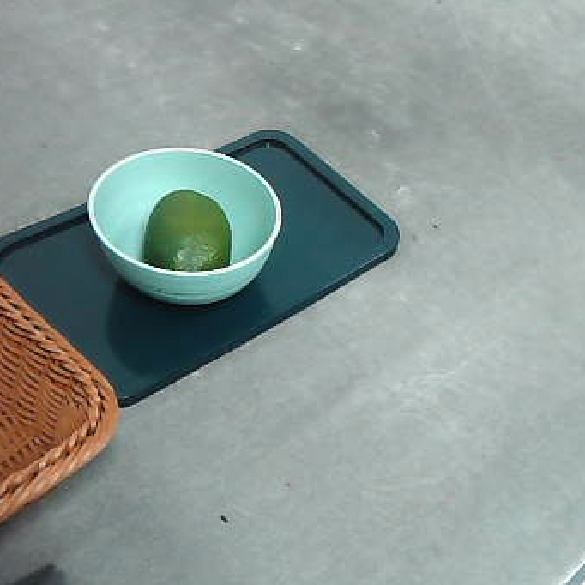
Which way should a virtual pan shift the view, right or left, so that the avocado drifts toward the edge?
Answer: right
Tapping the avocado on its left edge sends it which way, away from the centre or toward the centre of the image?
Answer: toward the centre
